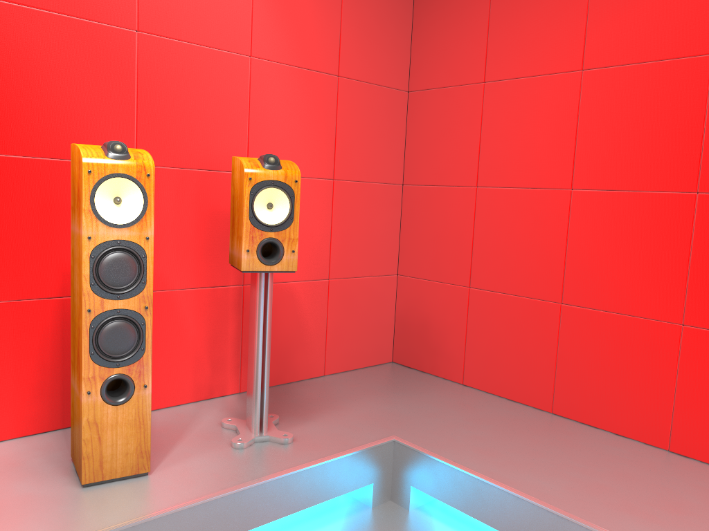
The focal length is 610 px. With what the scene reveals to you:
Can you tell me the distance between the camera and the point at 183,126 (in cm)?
248

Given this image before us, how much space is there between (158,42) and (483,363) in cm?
204

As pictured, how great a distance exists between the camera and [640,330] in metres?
2.45

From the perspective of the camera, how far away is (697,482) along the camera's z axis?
83.4 inches

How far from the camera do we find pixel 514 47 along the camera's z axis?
2.83 metres

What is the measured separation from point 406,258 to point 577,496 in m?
1.66

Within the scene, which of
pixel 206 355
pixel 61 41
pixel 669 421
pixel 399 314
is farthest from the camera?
pixel 399 314

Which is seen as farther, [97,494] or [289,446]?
[289,446]

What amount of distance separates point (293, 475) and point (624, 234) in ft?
5.24

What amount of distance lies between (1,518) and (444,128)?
8.12 feet

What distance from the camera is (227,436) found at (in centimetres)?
231

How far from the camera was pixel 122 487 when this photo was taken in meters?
1.88

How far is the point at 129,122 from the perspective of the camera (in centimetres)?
233

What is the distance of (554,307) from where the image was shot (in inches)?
107

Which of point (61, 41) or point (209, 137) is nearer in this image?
point (61, 41)

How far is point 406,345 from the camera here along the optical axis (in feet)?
11.1

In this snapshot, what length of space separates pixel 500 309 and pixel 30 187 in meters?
2.05

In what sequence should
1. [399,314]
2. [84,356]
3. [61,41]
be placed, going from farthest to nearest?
[399,314] > [61,41] > [84,356]

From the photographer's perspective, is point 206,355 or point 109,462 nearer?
point 109,462

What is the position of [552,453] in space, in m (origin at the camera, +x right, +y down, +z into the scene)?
(0.74, 0.71, 2.31)

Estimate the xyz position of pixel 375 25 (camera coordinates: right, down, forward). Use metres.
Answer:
(0.11, -1.22, 3.11)

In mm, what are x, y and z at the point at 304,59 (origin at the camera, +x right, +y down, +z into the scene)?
(-229, -953, 2842)

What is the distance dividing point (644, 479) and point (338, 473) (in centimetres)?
106
